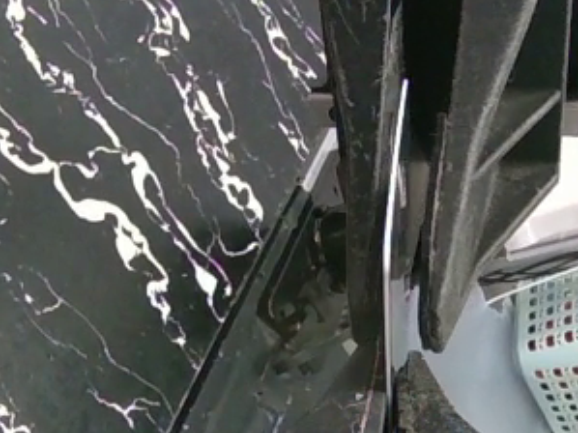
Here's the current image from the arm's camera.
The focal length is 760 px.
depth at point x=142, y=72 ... 46.7 cm
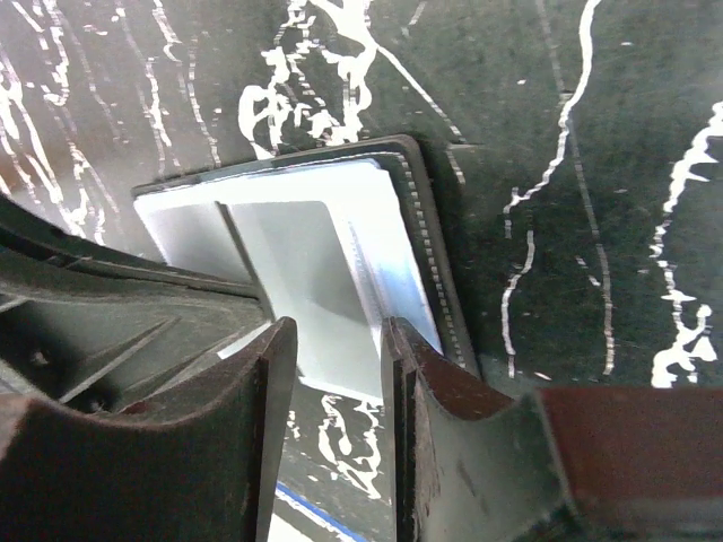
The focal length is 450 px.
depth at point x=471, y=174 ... 11.8 cm
